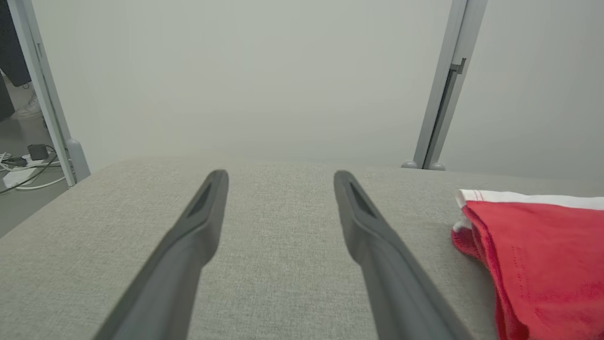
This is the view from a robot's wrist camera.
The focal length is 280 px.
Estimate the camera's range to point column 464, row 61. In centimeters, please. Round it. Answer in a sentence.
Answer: From the viewpoint of this photo, point column 464, row 61 is 63 cm away.
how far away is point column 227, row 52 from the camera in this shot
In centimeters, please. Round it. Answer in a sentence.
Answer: The z-distance from the camera to point column 227, row 52 is 65 cm.
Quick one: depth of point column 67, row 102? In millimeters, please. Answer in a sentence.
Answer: The camera is separated from point column 67, row 102 by 745 mm.
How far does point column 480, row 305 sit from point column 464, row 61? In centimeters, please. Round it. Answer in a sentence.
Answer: From point column 464, row 61 to point column 480, row 305 it is 58 cm.
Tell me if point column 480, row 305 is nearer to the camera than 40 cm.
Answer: yes
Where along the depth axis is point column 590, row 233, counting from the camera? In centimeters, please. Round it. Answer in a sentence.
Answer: The camera is separated from point column 590, row 233 by 22 cm.
